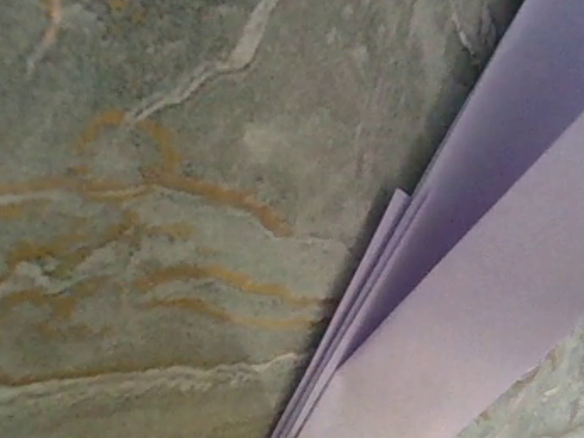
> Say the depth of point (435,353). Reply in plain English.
0.095 m, roughly.
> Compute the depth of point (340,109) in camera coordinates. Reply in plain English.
Roughly 0.072 m.
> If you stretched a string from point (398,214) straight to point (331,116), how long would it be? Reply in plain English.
~0.019 m
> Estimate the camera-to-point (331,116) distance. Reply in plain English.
Maybe 0.072 m.
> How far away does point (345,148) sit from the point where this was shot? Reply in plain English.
About 0.075 m.
